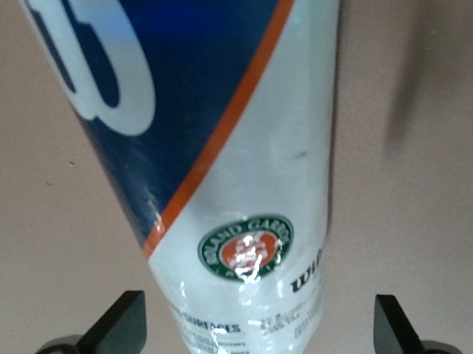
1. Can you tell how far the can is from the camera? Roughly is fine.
From the viewpoint of this photo, the can is 3 inches away.
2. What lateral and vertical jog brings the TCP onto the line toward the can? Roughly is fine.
To aim the arm at the can, jog it 0 inches to the left and 4 inches up.
